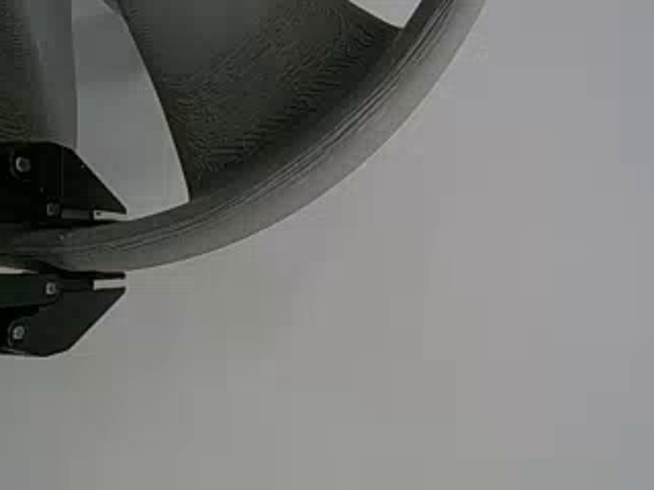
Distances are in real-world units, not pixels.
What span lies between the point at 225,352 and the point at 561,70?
0.248m

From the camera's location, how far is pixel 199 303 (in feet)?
0.843

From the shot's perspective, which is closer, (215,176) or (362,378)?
(215,176)

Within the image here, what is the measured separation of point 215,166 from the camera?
12.9 centimetres

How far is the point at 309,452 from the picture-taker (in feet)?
0.829

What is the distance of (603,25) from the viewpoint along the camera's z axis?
0.251 meters

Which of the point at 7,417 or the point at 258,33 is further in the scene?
the point at 7,417

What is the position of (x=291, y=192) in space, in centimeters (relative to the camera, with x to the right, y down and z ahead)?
(-0.9, -1.3, 11.1)

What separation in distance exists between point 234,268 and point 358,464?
0.134 meters

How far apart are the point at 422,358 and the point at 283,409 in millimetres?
85

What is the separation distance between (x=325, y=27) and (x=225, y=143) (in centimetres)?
4.5

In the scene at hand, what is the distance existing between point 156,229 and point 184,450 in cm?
19.5

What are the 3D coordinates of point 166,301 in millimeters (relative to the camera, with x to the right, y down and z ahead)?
(-96, 34, 258)

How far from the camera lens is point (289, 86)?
129mm

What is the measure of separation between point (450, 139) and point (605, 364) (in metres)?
0.150

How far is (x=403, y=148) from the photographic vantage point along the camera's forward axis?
0.834 feet

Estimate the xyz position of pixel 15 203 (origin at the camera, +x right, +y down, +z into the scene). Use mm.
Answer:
(-78, -10, 105)

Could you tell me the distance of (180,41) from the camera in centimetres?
13.3

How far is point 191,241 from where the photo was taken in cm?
11.4

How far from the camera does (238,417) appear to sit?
255 millimetres

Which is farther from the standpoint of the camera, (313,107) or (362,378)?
(362,378)
